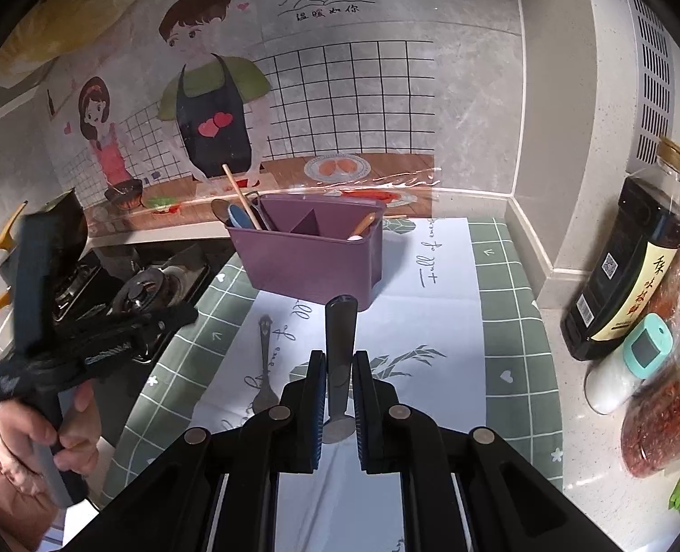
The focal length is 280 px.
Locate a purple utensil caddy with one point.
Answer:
(307, 263)

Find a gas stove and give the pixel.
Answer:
(147, 287)

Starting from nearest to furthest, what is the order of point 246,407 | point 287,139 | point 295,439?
point 295,439 < point 246,407 < point 287,139

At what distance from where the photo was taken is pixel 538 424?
0.185 meters

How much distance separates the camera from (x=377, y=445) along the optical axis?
64 mm

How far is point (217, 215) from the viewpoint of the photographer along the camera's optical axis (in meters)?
0.313

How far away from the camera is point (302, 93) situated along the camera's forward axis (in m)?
0.373

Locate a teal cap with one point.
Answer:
(657, 340)

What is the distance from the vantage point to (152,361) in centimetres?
30.0

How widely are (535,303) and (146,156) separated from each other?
2.629ft

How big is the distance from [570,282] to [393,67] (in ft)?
1.263

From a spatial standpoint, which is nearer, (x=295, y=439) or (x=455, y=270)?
(x=295, y=439)

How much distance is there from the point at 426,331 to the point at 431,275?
0.310 ft

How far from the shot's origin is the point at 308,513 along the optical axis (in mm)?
170

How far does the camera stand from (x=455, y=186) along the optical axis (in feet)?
1.411

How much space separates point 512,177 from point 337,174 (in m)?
0.311

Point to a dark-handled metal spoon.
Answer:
(340, 337)

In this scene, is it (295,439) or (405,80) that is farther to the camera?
(405,80)

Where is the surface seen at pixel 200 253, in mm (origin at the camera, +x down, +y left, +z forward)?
(-38, 229, 412)

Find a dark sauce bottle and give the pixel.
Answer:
[624,283]

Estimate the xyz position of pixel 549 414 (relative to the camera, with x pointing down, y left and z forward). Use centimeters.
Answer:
(13.2, -20.5, 18.6)

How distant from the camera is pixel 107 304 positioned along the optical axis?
40.9 centimetres
